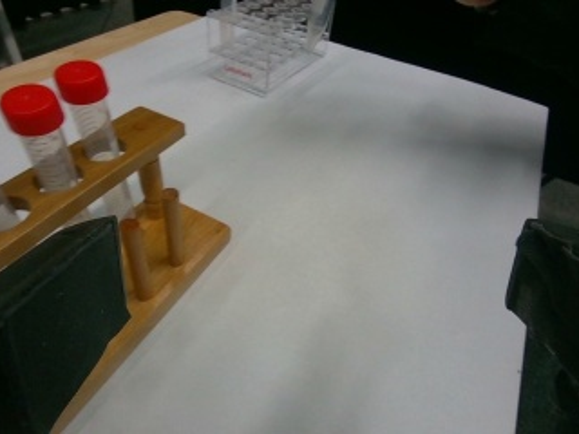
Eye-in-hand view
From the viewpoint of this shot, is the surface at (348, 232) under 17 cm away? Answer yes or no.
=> no
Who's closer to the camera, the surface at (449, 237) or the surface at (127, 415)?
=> the surface at (127, 415)
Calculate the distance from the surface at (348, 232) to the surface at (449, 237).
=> 8.0 cm
